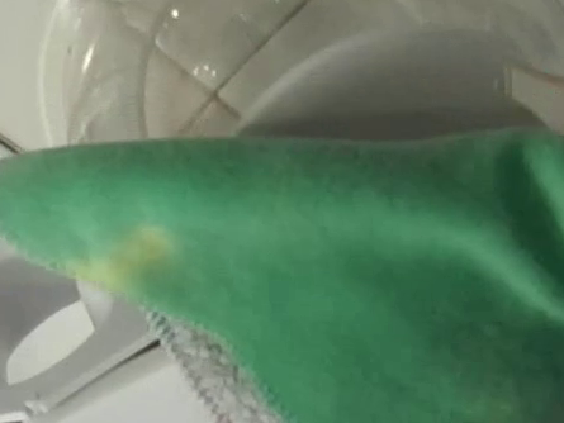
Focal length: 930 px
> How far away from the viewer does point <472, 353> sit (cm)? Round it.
Approx. 16 cm
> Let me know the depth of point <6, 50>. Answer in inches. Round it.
Approx. 12 in
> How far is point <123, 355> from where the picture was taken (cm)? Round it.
Approx. 22 cm
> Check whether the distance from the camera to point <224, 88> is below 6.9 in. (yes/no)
No
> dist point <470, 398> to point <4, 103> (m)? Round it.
Approx. 0.21 m
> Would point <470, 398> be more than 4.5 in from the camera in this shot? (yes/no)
Yes
